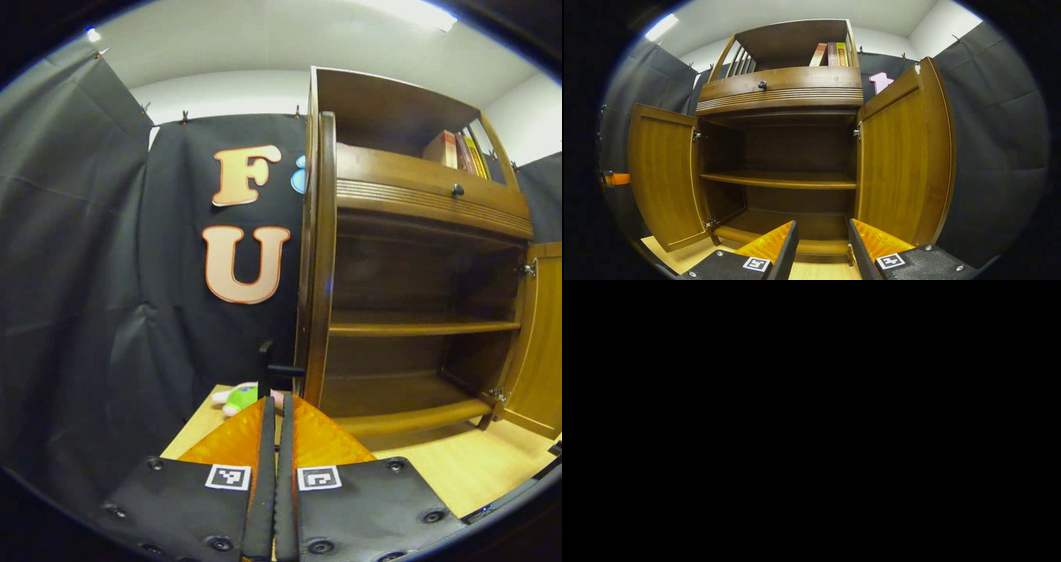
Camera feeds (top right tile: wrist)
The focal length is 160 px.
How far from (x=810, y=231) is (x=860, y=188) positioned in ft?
1.274

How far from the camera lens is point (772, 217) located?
0.694 meters

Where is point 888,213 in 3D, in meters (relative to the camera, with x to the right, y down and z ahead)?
(0.131, 0.144, 0.214)

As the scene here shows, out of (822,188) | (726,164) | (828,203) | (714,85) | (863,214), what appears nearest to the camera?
(863,214)

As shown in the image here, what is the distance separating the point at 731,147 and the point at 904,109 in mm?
737

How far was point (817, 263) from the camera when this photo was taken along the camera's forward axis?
41.6cm

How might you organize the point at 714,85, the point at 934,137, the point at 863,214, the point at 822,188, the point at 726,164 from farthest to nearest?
1. the point at 726,164
2. the point at 714,85
3. the point at 822,188
4. the point at 863,214
5. the point at 934,137

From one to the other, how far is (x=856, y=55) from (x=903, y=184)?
0.492 meters

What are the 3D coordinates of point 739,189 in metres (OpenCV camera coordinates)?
(-0.403, 0.298, 0.722)

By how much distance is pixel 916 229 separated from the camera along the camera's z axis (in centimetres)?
12.5

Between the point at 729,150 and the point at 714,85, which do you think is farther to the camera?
the point at 729,150

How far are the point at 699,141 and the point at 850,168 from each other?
597 millimetres

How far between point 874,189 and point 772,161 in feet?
1.927

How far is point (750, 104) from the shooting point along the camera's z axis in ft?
1.354

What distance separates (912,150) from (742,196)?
33.70 inches

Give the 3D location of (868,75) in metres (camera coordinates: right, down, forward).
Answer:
(0.381, -0.516, 0.939)

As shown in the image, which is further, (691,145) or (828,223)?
(828,223)

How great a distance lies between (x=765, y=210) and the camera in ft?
2.512

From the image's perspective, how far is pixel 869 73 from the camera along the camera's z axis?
943 mm

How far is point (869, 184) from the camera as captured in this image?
32.4 centimetres

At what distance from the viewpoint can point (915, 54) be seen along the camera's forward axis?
139.0 centimetres

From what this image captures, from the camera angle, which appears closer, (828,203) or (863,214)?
(863,214)

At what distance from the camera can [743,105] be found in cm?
41.5
